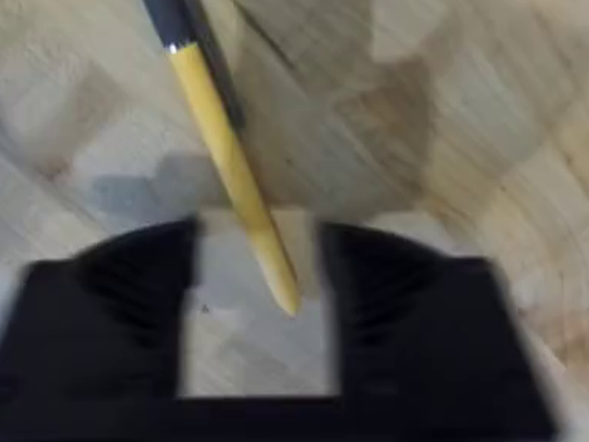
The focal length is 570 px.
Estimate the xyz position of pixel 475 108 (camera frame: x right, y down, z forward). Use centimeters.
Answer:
(5.8, -3.6, 18.5)

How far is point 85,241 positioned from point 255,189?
6.9 centimetres

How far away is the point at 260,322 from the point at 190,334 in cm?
3.0

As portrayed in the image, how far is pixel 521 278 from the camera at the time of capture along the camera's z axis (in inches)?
9.03

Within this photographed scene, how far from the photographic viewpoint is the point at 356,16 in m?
0.165

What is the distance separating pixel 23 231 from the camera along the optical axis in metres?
0.202

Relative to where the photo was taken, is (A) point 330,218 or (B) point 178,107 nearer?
(B) point 178,107

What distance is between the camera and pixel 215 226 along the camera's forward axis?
205mm

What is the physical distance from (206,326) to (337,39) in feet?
0.421

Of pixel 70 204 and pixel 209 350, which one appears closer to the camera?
pixel 70 204

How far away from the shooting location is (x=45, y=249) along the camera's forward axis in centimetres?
20.7

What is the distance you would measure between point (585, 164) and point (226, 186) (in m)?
0.122

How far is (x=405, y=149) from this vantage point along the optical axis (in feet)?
0.630

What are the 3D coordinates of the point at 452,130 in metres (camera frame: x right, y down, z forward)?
(0.052, -0.030, 0.189)

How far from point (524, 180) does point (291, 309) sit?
9.7 centimetres

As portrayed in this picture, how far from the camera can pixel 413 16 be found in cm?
16.6

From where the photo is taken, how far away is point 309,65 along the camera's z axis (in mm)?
173

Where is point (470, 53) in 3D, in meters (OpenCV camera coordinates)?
(0.053, -0.051, 0.174)

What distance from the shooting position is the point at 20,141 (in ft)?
0.595

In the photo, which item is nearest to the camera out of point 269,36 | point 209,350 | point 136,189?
point 269,36

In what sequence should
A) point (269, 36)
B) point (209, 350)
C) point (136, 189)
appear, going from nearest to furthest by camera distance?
point (269, 36)
point (136, 189)
point (209, 350)

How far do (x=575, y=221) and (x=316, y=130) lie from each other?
10.3 cm

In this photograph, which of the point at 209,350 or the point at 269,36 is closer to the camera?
the point at 269,36
